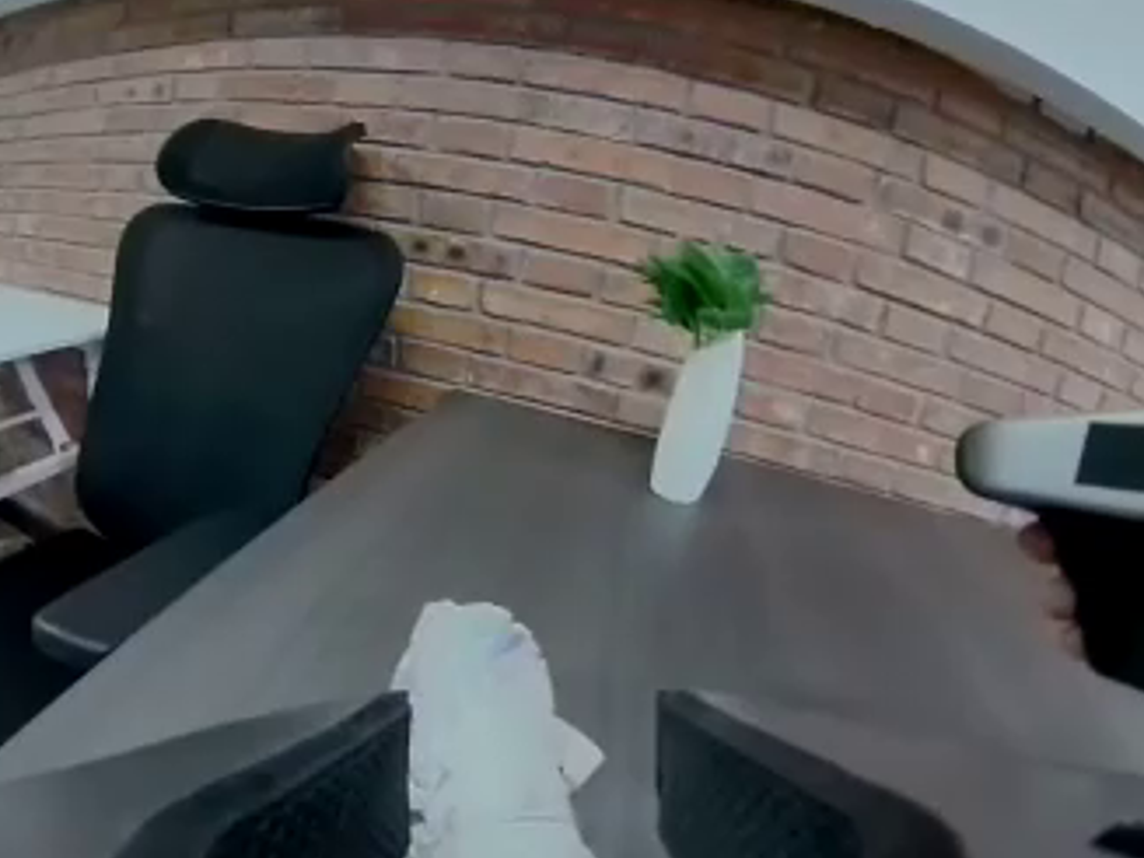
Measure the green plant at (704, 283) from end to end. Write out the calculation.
Real size ≈ 9.7 cm
Opposite edges: (691, 244), (721, 334)
Size in the image = sqrt((721 - 691)^2 + (334 - 244)^2) = 95 px
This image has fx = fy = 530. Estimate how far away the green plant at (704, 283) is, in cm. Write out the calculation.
Distance from the camera = focal length * real size / size in the image = 530 * 9.7 / 95 = 54.1 cm
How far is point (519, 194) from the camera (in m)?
0.744
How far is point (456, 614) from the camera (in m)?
0.282
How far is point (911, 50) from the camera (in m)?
0.574
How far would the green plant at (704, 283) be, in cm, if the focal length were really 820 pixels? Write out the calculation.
Distance from the camera = focal length * real size / size in the image = 820 * 9.7 / 95 = 83.7 cm
